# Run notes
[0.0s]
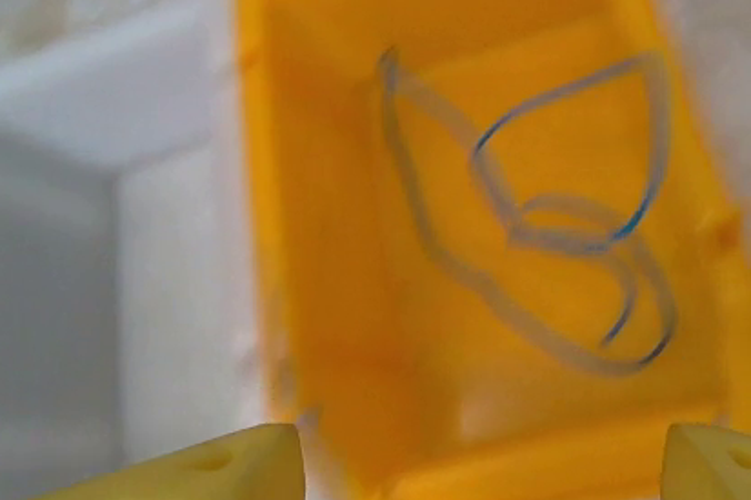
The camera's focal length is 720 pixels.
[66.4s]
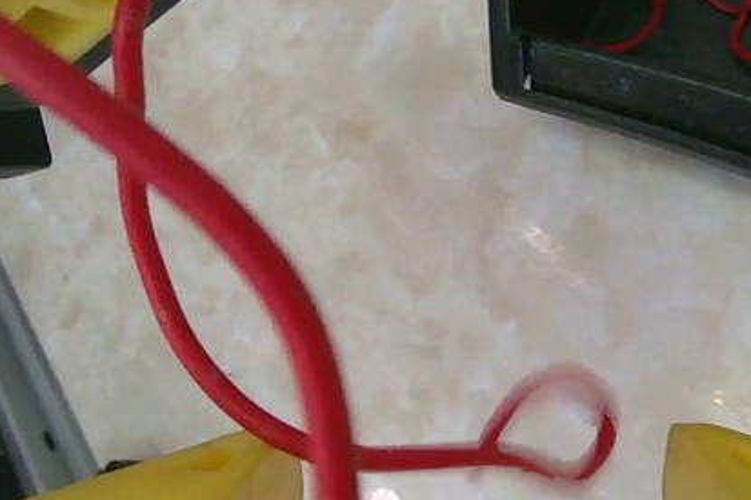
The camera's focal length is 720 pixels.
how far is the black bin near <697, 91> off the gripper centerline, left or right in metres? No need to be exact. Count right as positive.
0.07
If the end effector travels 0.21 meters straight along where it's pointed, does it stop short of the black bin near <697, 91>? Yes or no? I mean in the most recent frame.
no
